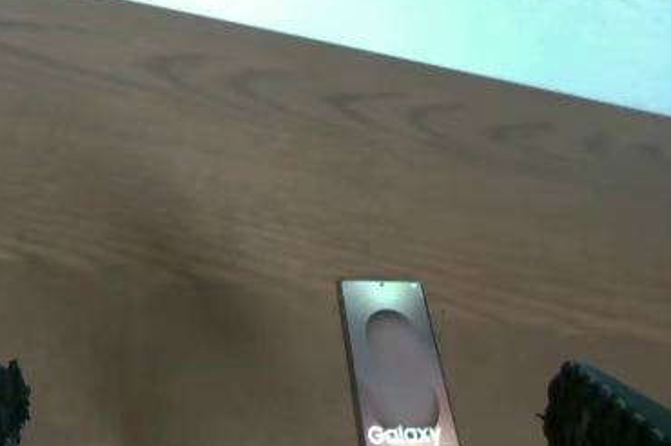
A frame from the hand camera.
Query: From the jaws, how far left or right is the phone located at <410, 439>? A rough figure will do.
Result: Just about 93 millimeters right.
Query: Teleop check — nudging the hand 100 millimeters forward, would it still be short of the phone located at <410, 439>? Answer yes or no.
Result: yes
